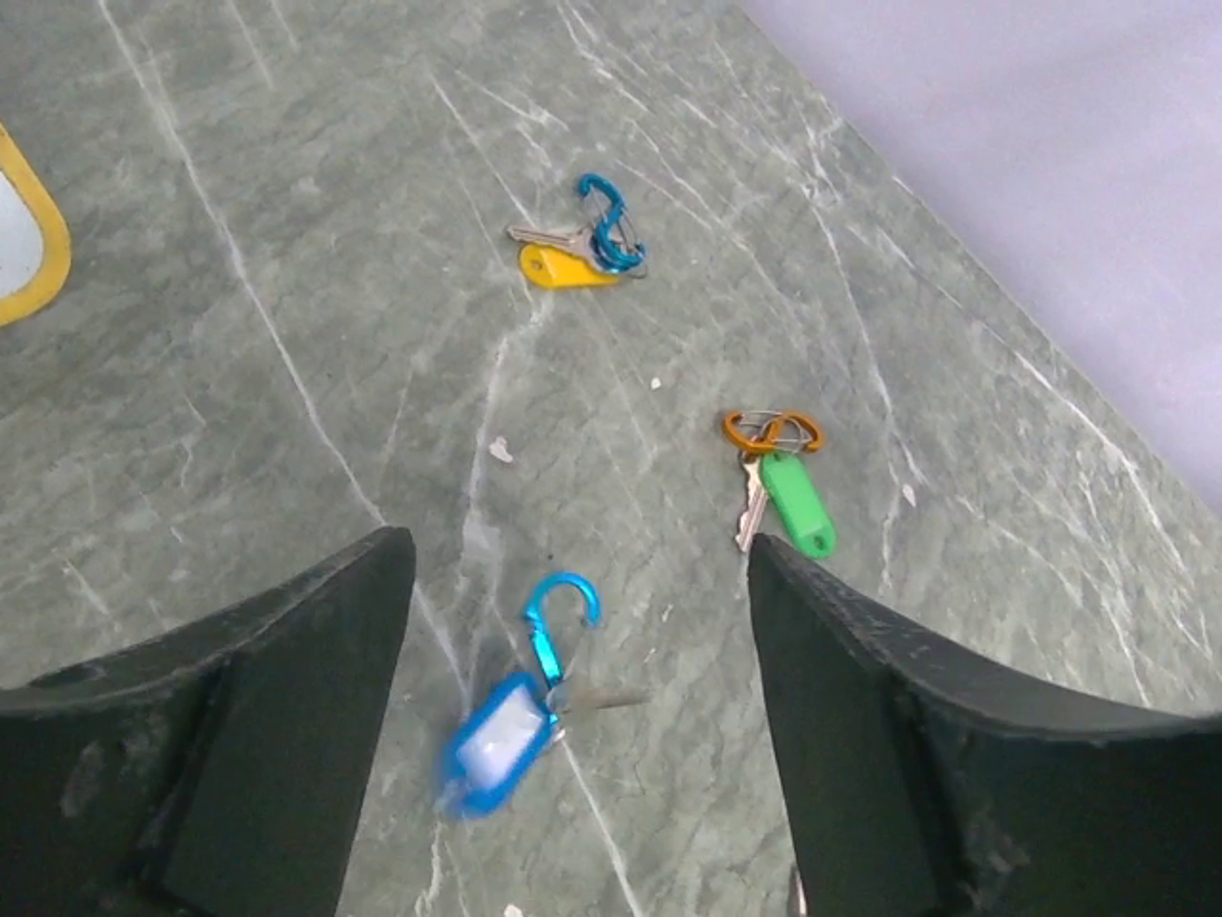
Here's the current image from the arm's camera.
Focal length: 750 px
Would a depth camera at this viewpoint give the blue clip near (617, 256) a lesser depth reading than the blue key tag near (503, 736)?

no

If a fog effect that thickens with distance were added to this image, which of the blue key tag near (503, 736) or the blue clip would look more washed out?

the blue clip

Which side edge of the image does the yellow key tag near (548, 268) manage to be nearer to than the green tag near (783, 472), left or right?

left

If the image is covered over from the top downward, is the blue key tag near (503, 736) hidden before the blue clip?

no

